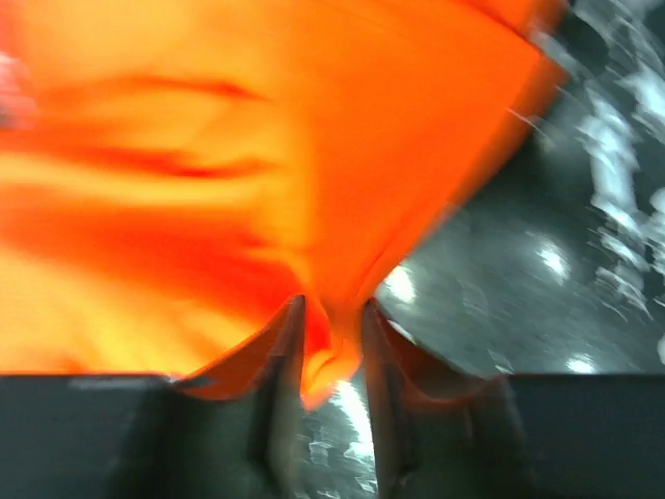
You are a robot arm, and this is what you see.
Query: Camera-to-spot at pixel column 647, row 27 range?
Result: About 130 mm
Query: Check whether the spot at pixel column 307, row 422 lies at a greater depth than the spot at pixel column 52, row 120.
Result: Yep
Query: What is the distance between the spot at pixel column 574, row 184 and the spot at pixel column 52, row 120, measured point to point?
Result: About 244 mm
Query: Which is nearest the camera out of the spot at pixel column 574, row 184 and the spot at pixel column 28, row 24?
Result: The spot at pixel column 574, row 184
